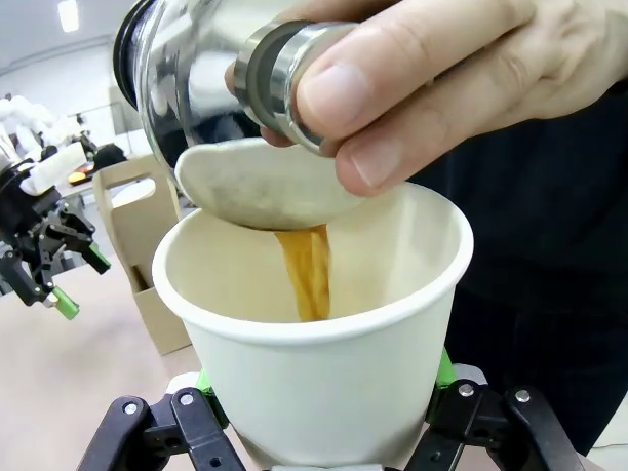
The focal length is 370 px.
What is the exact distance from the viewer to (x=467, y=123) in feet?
0.286

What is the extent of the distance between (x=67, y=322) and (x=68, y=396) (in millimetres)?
195

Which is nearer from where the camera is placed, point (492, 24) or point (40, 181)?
point (492, 24)

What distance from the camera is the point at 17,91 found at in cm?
434.3

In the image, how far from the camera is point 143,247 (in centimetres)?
46.5

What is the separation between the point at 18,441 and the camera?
0.271 m

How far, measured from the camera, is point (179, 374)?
1.260 ft

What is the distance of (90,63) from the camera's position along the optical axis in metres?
4.884

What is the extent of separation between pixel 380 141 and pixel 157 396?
1.239 ft

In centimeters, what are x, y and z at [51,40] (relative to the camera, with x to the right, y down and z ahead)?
(-406.4, -307.1, 421.3)

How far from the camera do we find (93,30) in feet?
14.391

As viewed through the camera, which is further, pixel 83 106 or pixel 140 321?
pixel 83 106

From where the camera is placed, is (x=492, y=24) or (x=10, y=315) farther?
(x=10, y=315)

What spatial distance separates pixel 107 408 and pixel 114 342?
0.436 ft

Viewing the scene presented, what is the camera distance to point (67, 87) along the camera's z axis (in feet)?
15.715

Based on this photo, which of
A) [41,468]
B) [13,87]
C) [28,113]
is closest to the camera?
[41,468]

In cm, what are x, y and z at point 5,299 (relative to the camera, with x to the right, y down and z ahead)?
(-66.5, 13.3, 60.1)

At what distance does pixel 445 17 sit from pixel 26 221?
16.51 inches

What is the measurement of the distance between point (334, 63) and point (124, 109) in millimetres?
6499

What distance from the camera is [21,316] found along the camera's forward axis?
52.9cm

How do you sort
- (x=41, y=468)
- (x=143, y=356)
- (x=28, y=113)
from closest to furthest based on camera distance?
1. (x=41, y=468)
2. (x=143, y=356)
3. (x=28, y=113)

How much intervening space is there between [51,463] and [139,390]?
137 millimetres

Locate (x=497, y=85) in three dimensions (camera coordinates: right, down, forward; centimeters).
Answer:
(4.7, -3.9, 8.3)
